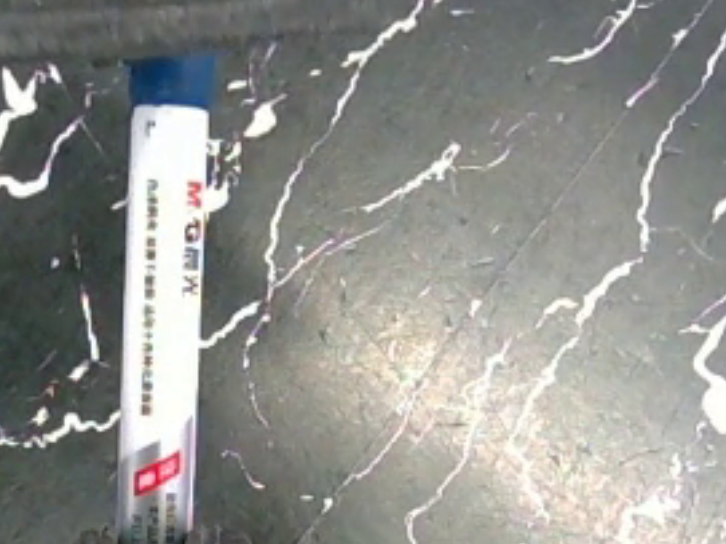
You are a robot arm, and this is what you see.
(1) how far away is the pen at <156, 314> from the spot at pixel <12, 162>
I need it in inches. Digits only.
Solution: 5.8
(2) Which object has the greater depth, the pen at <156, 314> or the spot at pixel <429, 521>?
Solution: spot at pixel <429, 521>
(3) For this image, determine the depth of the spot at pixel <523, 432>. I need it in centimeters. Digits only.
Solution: 25.9
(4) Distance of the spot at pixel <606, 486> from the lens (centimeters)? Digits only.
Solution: 25.8
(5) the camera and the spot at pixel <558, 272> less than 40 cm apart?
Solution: Yep.
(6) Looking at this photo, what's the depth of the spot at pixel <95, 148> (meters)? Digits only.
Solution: 0.265
